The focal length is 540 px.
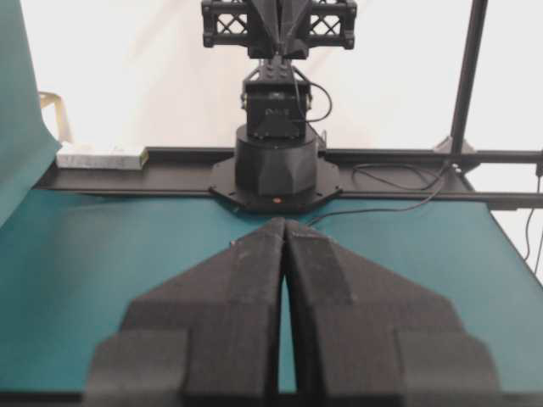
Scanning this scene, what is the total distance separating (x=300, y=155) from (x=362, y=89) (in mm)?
480

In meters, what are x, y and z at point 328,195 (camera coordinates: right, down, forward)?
(0.090, -0.007, 0.726)

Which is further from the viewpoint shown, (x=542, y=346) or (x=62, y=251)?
(x=62, y=251)

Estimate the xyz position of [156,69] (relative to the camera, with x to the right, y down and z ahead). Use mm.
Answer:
(-218, -270, 1113)

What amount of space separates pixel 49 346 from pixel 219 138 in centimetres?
75.3

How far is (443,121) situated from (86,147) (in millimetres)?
733

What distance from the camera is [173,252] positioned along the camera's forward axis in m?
0.63

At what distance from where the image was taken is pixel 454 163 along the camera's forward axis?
0.89 meters

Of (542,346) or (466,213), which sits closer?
(542,346)

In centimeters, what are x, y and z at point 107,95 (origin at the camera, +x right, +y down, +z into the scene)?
(-32.7, -22.3, 114.2)

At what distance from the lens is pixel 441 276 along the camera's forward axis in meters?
0.60

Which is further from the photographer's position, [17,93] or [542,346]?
[17,93]

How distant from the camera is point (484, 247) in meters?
0.66

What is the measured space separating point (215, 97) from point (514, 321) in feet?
2.56

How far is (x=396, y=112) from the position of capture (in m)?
1.14

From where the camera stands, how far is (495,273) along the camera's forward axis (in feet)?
2.00

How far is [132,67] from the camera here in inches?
43.69

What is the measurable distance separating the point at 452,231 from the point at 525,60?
57.4cm

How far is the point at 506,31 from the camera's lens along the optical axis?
104.1 centimetres

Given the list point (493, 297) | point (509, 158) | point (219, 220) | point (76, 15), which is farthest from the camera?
point (76, 15)

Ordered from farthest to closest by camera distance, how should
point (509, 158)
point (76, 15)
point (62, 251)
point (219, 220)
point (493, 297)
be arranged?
point (76, 15) → point (509, 158) → point (219, 220) → point (62, 251) → point (493, 297)

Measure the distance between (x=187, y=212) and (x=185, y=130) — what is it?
19.99 inches

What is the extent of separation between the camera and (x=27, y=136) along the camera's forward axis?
28.17 inches
